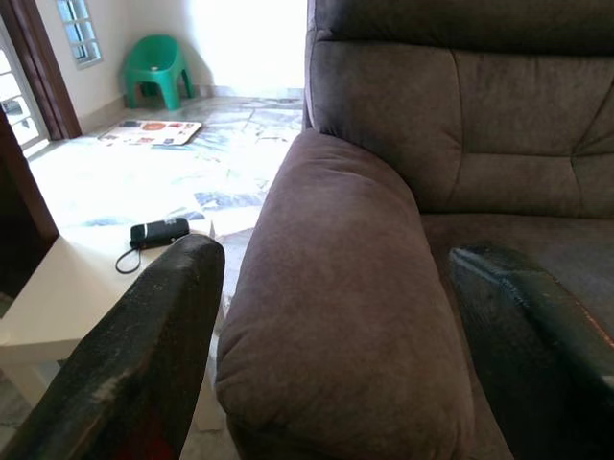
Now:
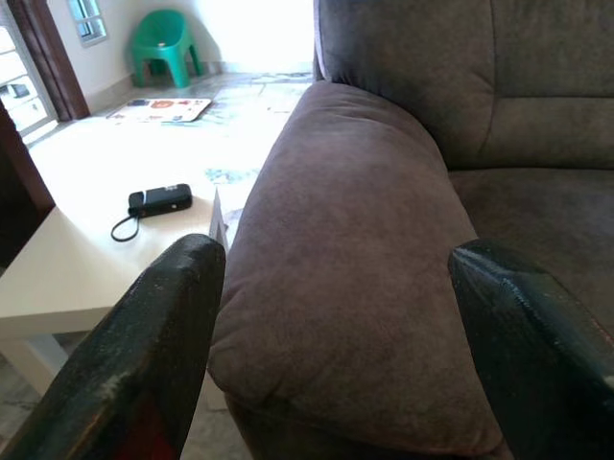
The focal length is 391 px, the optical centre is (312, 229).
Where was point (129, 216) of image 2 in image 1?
[132, 248]
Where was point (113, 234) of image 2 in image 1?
[117, 266]
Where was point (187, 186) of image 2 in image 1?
[185, 220]
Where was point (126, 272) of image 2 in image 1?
hidden
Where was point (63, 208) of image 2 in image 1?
[66, 237]
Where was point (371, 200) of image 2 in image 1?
[352, 257]
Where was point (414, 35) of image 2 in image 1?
[393, 99]
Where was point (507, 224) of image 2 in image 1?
hidden
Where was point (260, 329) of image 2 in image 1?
[263, 368]
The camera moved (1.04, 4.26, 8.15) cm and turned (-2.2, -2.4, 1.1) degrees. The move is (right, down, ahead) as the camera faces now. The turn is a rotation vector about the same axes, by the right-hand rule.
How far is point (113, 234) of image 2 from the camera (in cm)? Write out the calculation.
Match in image 1: (117, 266)
Lens distortion: small
Corrected for the turn = (117, 266) rotated by (2.2, 2.4, -1.1) degrees = (138, 254)
Shift in x = 138 - 113 = 25 px
Pixels from centre = 138 - 312 = -174 px
Depth = (focal length * move right - pixels from centre * move ahead) / shift = (391 * 1.04 - (-174) * 8.15) / 25 = (406.64 - (-1418.1)) / 25 = 1824.74 / 25 = 73.0 cm
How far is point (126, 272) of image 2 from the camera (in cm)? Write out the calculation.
Match in image 1: hidden, so can't triangulate
Depth by eye ~ 65.3 cm
